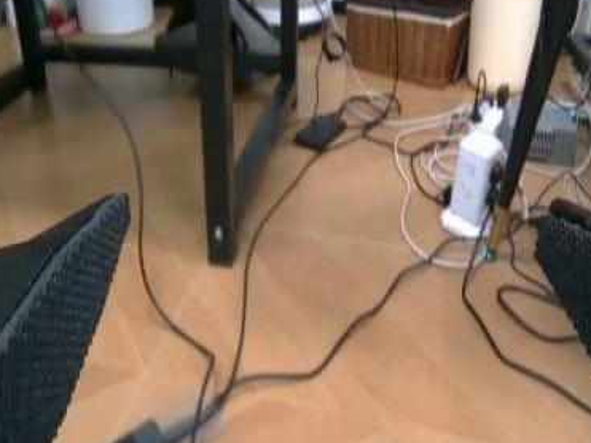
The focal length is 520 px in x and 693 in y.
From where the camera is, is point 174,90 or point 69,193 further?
point 174,90

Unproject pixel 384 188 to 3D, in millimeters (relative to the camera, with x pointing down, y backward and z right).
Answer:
(-59, -1266, 220)

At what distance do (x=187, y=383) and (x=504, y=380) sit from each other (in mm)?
504

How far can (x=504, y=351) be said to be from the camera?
87.0 centimetres

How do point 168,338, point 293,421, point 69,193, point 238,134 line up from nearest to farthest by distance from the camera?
point 293,421
point 168,338
point 69,193
point 238,134

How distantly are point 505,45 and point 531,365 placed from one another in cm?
105.1

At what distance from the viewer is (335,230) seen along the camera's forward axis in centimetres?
113.0

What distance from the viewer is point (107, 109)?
1.659 m

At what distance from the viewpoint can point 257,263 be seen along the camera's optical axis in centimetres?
104.5

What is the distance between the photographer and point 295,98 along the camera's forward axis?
1632 mm

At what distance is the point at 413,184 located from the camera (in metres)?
1.286

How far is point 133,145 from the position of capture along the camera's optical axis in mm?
1417

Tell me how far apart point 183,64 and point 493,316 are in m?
1.122

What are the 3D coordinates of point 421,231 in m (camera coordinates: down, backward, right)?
(0.017, -1.133, 0.277)

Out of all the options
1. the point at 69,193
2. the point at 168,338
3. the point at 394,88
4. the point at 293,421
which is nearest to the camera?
the point at 293,421

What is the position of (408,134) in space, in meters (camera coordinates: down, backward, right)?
(-0.188, -1.499, 0.331)

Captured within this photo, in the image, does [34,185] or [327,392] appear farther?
[34,185]

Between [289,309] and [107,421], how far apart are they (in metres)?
0.336

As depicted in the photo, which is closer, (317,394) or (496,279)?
(317,394)

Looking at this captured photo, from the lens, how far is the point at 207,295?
0.972m

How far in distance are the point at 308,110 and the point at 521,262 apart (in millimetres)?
775

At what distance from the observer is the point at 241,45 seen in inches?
66.11

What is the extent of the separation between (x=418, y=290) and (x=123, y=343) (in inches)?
21.25
